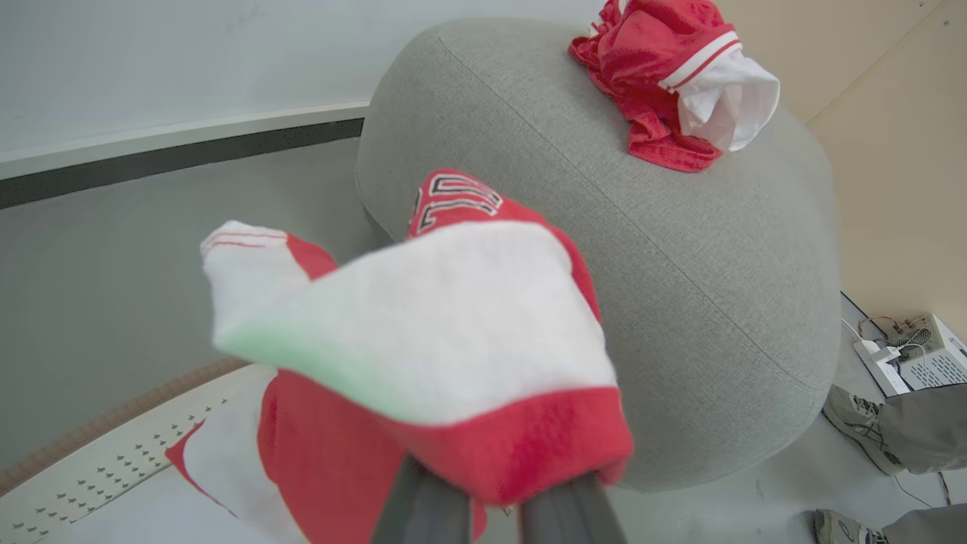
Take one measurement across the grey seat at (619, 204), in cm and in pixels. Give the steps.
Actual size ~ 50.3 cm
Edges: (448, 23), (817, 413)
Apparent size = sqrt((817 - 448)**2 + (413 - 23)**2) = 537 px
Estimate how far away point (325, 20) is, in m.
0.503
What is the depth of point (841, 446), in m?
0.814
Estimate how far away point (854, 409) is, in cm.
81.0
